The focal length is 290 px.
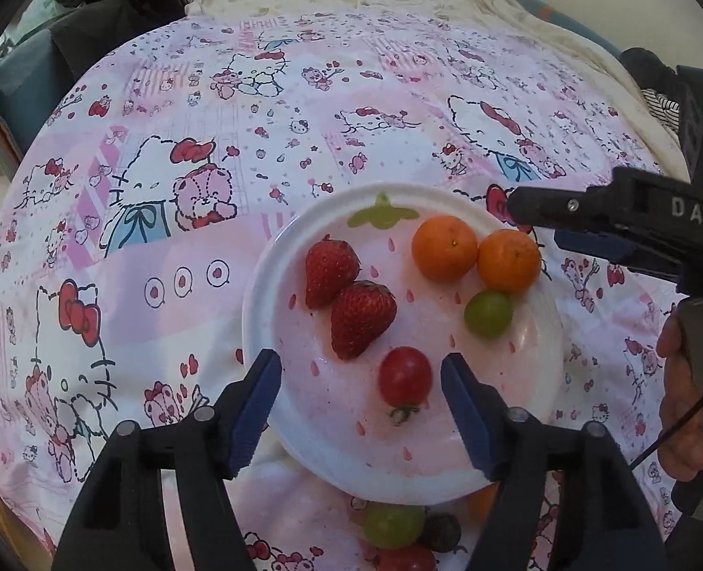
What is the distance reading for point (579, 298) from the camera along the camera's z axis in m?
0.191

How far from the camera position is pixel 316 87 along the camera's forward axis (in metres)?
0.263

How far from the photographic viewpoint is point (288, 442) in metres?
0.119

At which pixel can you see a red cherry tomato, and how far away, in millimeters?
[404,376], 142 millimeters

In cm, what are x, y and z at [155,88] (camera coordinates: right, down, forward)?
(-22.9, -22.5, 22.1)

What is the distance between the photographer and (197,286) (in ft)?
0.506

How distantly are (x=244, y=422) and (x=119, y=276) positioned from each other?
13.7 cm

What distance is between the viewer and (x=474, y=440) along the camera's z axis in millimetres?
73

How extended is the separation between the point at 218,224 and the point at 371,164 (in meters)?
0.119

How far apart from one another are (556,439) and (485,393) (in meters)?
0.029

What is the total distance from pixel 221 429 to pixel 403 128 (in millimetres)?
264

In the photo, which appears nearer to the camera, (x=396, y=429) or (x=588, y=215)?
(x=588, y=215)

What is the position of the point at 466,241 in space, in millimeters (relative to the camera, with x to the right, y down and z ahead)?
(71, -27, 169)

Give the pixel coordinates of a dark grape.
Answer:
(441,531)

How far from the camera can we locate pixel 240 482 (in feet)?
0.378

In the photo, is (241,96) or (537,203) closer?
(537,203)

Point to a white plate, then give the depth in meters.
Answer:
[283, 281], 0.162 meters

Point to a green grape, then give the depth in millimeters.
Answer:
(488, 312), 162 millimeters

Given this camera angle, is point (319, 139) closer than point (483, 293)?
No

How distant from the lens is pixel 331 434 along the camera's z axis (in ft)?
0.451

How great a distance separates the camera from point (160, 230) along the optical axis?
0.155 m
